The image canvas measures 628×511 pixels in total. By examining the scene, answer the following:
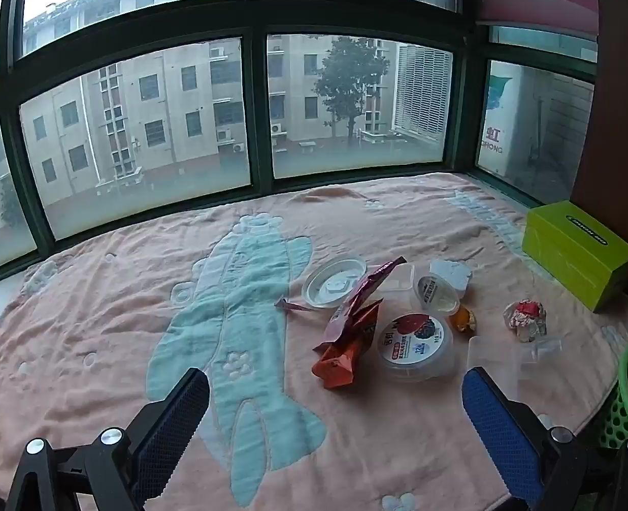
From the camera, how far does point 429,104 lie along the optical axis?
81.8cm

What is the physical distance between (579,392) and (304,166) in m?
0.761

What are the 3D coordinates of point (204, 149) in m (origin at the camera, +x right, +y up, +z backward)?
(-0.260, 0.255, -0.684)

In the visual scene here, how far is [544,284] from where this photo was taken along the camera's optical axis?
42.3cm

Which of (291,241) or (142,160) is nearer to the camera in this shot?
(291,241)

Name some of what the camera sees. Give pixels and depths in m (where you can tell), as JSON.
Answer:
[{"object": "clear round lid", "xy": [334, 280]}, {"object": "yogurt tub", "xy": [415, 344], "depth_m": 0.307}, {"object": "pink blanket", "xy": [95, 303], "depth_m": 0.429}, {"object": "red snack wrapper", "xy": [339, 362], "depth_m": 0.278}, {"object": "crumpled wrapper ball", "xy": [527, 319], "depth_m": 0.311}]

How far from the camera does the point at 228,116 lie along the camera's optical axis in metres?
0.660

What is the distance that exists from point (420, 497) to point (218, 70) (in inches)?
31.45

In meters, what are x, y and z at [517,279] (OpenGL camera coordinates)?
(0.337, -0.033, -0.440)

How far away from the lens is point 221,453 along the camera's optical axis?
0.797 ft

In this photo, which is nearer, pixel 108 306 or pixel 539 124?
pixel 108 306

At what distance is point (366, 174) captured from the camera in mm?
840

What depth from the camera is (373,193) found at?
735mm

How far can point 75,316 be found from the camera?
0.402 meters

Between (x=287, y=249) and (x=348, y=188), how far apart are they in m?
0.307

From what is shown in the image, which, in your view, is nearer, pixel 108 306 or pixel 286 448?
pixel 286 448

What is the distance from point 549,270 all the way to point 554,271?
0.013 metres

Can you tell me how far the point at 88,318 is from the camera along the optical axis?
400mm
